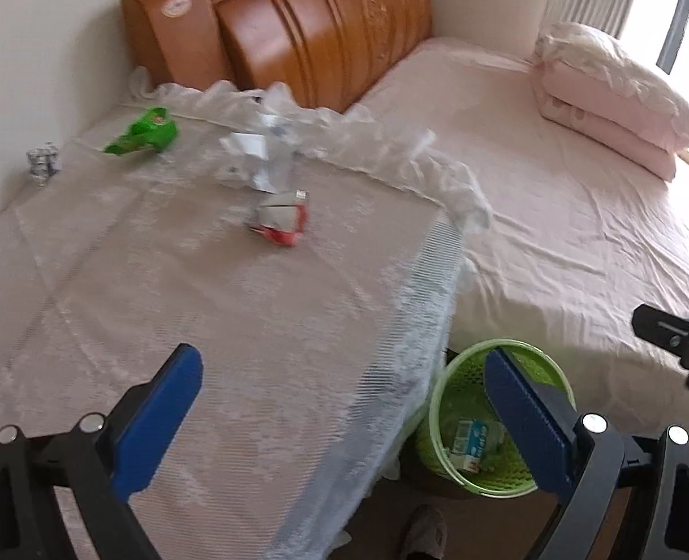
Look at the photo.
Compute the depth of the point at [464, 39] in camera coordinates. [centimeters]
About 138.7 cm

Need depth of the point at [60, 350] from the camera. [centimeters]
About 23.3 cm

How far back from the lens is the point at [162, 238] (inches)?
About 11.8 in

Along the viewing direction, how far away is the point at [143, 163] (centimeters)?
About 36.1 cm

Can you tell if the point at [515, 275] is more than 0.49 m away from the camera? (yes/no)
Yes

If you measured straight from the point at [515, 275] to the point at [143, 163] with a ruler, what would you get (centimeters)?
About 67.8 cm

